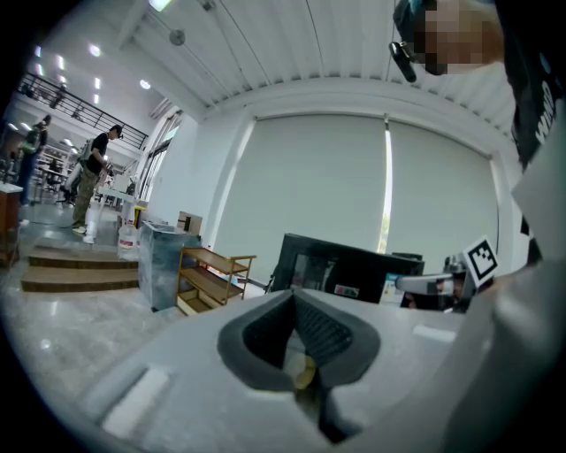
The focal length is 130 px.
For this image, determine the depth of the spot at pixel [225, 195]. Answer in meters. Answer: 1.525 m
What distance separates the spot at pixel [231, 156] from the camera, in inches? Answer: 58.0 in
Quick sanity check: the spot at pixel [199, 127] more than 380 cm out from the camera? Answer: No
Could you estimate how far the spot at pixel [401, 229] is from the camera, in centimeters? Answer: 98.1 cm
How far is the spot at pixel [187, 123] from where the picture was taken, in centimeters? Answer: 203.7 cm
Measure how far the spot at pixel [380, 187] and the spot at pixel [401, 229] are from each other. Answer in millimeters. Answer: 431 mm
